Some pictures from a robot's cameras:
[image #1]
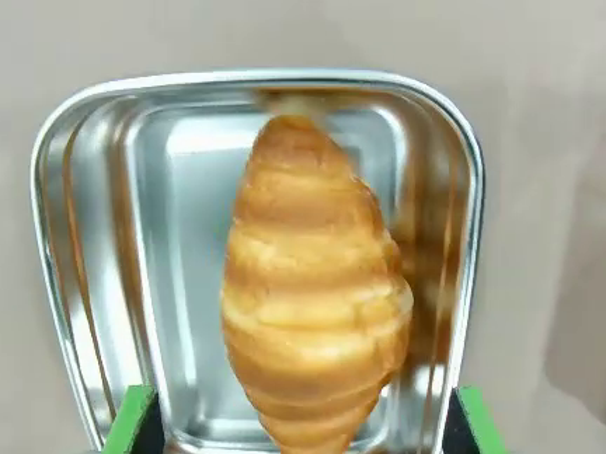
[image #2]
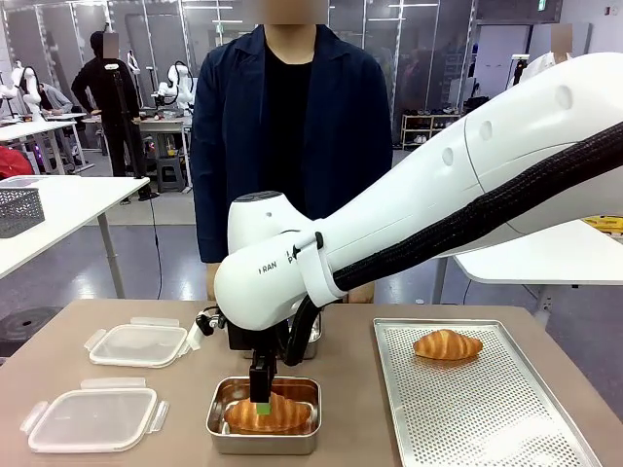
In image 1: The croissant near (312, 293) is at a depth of 15 centimeters.
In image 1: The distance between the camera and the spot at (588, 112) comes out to 17 centimeters.
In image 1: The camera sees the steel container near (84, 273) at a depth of 16 centimeters.
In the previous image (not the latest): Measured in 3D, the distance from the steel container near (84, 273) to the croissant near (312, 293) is 8 centimeters.
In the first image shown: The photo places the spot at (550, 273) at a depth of 20 centimeters.
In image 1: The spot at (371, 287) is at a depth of 16 centimeters.
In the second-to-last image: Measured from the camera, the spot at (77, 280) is 15 centimeters away.
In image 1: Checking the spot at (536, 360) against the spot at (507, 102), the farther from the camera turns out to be the spot at (536, 360).
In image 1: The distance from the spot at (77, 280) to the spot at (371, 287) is 10 centimeters.
